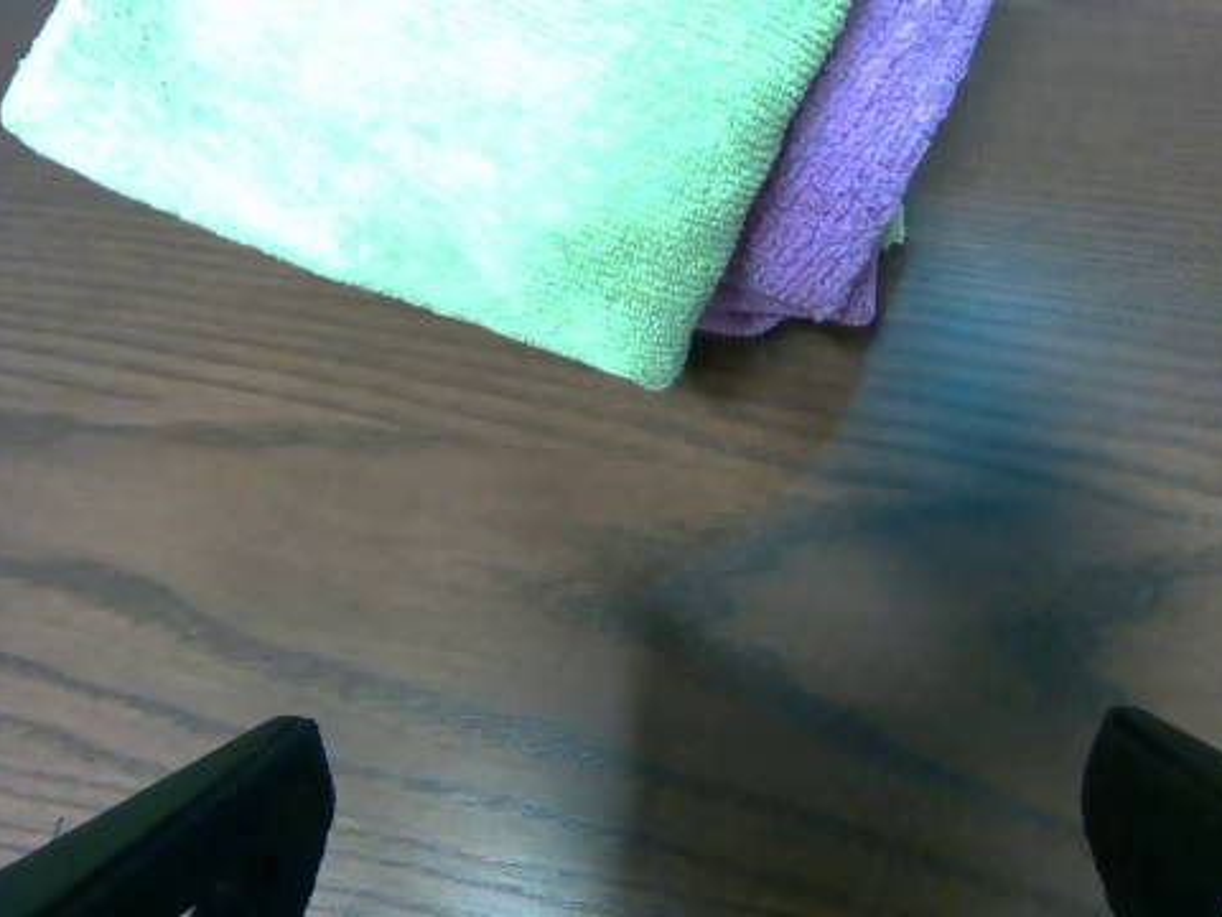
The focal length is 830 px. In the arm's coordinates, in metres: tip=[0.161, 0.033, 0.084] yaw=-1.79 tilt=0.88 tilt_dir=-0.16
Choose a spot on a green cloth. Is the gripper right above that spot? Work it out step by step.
Green cloth: at (495, 156)
Spot straight below the gripper: (714, 793)
Offset right in the picture ~ -0.038 m
Offset up in the picture ~ 0.104 m
Picture right, in the arm's axes = (cos(yaw), sin(yaw)) = (cos(-1.79), sin(-1.79)) = (-0.217, -0.976)
Picture up, in the arm's axes = (-sin(yaw), cos(yaw)) = (0.976, -0.217)
Move = offset right * picture right + offset up * picture up = -0.038 * (-0.217, -0.976) + 0.104 * (0.976, -0.217) = (0.110, 0.015) m
Target = tip + move = (0.161, 0.033) + (0.110, 0.015) = (0.271, 0.048) m
Length of the move = sqrt(0.110**2 + 0.015**2) = 0.111 m
Lined up (within 0.02 m)? 0.111 >= 0.02, so no
